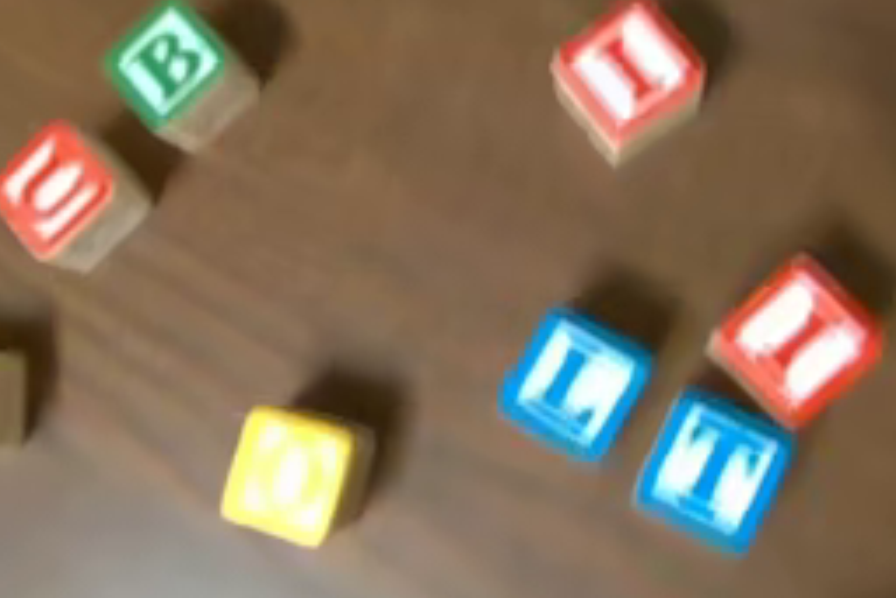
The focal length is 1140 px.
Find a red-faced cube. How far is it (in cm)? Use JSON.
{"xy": [799, 337], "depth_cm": 28.2}
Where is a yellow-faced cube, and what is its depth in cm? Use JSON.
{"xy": [302, 452], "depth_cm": 30.4}
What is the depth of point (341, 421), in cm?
32.7
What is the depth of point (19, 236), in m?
0.329
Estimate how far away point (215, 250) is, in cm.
34.9
